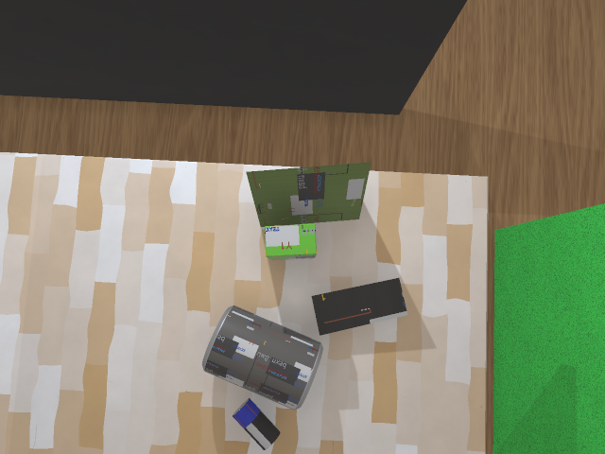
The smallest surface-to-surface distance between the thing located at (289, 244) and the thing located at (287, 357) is 61 millimetres.
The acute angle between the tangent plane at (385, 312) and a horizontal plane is 10 degrees.
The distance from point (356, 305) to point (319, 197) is 135 millimetres.
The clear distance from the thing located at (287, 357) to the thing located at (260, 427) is 19 millimetres.
